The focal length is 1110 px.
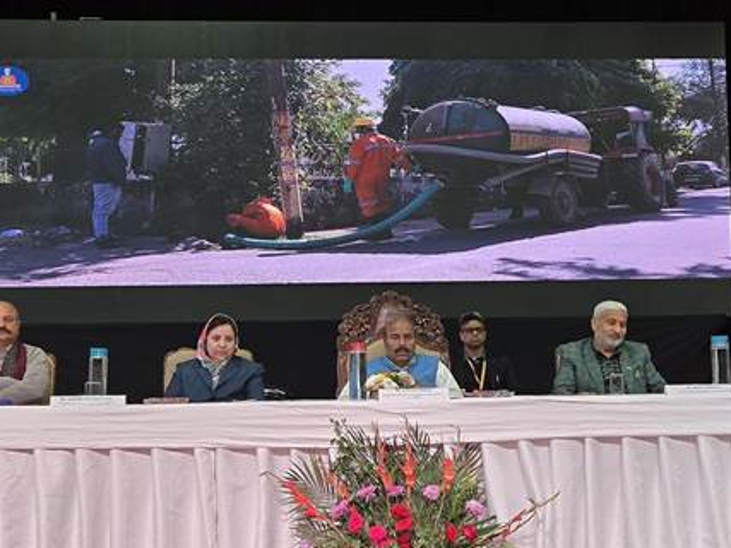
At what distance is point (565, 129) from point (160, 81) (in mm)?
2428

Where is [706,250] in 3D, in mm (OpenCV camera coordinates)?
(2040, -138, 6630)

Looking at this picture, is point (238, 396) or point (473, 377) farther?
point (473, 377)

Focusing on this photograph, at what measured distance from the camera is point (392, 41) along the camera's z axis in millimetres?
6663

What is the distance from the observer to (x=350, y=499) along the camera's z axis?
3.28m

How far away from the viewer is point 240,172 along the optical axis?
6531 mm

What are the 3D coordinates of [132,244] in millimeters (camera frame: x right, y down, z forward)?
(-1347, -173, 6423)

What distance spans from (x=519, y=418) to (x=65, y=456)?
1.43m

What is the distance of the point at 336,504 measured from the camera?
332 centimetres

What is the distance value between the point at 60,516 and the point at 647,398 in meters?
1.90

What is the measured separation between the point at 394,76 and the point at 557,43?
3.31 ft

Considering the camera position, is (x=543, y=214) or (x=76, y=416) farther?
(x=543, y=214)

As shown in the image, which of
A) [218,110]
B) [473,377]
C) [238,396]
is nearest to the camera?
[238,396]

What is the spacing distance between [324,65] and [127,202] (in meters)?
1.41

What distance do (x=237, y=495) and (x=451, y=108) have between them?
12.1 ft

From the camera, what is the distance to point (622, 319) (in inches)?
181

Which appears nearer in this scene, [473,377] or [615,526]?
[615,526]

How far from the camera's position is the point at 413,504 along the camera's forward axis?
3.26 metres

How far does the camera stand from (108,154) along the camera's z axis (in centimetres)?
643

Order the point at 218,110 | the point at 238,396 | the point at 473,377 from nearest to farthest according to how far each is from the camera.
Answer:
1. the point at 238,396
2. the point at 473,377
3. the point at 218,110

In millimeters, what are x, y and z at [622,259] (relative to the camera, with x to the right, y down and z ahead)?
(1532, -87, 6608)

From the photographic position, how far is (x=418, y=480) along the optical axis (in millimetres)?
3314

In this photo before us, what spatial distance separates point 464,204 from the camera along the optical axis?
6617mm
